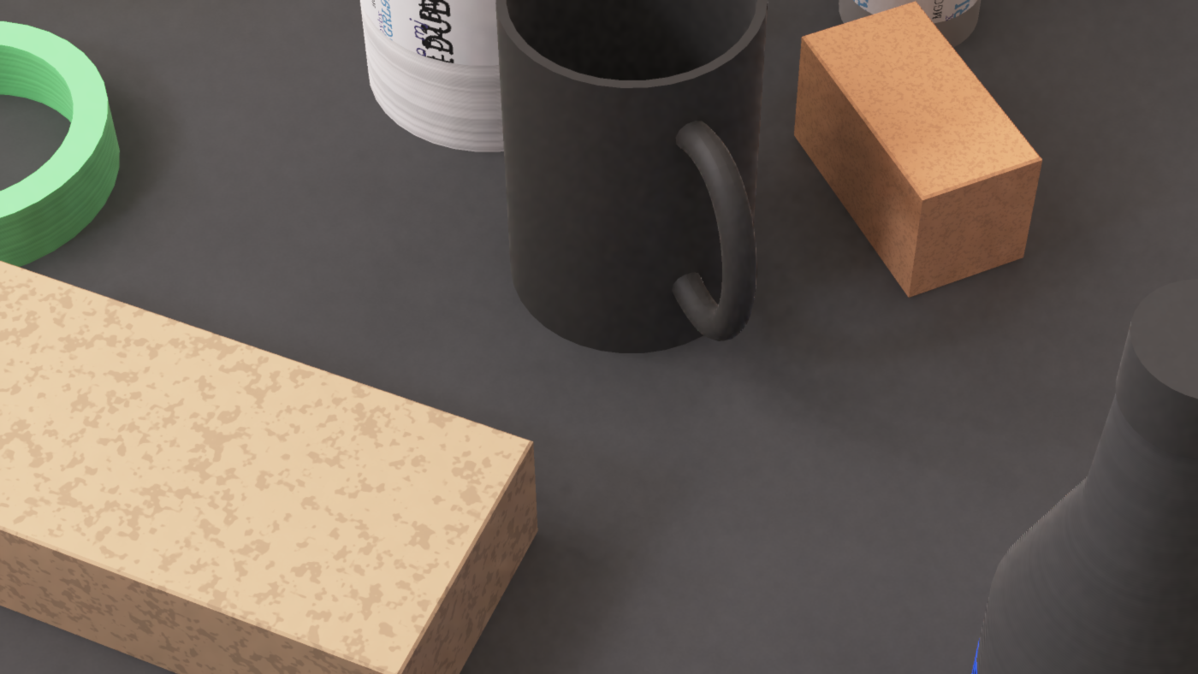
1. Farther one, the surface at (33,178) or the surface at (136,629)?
The surface at (33,178).
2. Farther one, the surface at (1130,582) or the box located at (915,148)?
The box located at (915,148).
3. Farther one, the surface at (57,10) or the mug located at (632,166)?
The surface at (57,10).
